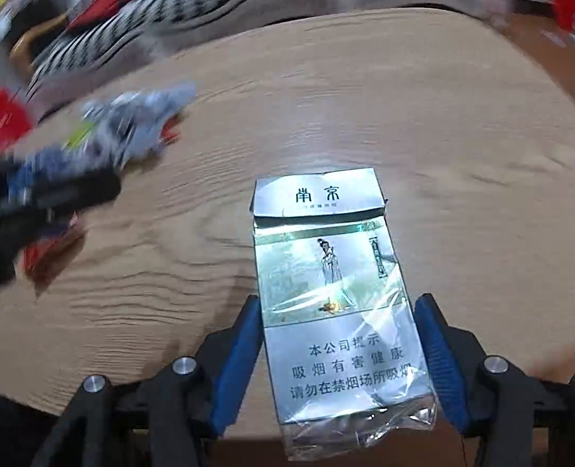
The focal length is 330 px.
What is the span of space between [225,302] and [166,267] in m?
0.063

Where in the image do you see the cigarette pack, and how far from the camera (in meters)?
(334, 299), 0.115 meters

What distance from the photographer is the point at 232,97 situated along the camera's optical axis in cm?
34.4

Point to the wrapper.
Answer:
(35, 173)

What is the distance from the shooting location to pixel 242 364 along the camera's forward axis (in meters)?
0.092

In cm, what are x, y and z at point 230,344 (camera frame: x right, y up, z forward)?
(-1.8, -3.2, 9.1)

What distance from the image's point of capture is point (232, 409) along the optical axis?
0.080m

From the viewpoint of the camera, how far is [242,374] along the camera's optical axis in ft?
0.297

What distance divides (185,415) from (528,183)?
0.260 meters

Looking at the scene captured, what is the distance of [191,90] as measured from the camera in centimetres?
36.6

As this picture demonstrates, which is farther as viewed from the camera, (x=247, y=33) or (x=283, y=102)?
(x=247, y=33)

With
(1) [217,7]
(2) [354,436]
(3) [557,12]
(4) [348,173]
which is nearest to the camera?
(2) [354,436]

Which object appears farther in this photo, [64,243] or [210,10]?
[210,10]

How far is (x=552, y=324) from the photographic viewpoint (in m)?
0.143

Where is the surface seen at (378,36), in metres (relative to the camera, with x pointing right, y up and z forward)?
(0.112, 0.262, 0.360)

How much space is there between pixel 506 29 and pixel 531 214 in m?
1.593

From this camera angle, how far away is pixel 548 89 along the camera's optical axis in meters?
0.246

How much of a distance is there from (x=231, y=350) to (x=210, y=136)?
10.56 inches

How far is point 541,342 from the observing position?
0.462 ft

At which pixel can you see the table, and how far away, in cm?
(445, 131), 24.4 cm
